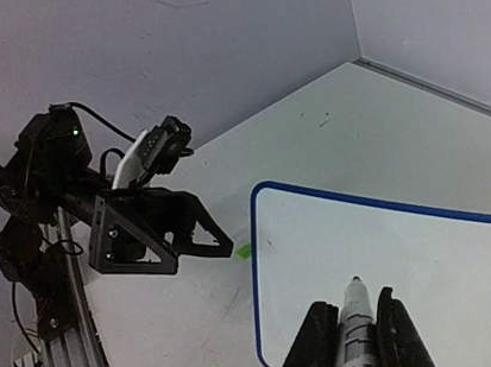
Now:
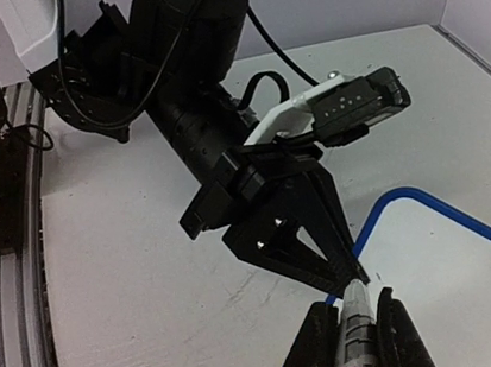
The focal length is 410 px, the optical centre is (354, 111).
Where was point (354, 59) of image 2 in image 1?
[291, 113]
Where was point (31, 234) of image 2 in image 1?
[82, 311]
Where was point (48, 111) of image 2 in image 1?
[73, 228]
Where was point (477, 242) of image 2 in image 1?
[317, 201]
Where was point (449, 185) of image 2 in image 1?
[377, 182]
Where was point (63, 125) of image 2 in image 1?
[87, 233]
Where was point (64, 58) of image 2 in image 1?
moved
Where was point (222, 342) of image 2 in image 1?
[226, 339]
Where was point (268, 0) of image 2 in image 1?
[208, 92]
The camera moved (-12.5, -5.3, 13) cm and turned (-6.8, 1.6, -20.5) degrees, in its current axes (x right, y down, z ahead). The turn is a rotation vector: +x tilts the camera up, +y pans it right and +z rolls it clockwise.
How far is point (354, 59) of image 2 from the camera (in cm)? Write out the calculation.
Same point in image 1: (291, 113)
Lens distortion: small
Corrected for the turn = (291, 113) rotated by (6.8, -1.6, 20.5) degrees = (291, 40)
Shift in x = 291 - 354 = -63 px
Pixels from centre = 291 - 354 = -63 px
Depth = (focal length × move right - pixels from centre × move ahead) / shift = (410 × (-12.5) - (-63) × 13) / (-63) = (-5125 - (-819)) / (-63) = -4306 / (-63) = 68.3 cm
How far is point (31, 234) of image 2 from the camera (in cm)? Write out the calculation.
Same point in image 1: (82, 311)
Lens distortion: too large to triangulate
Estimated depth ≈ 33.2 cm
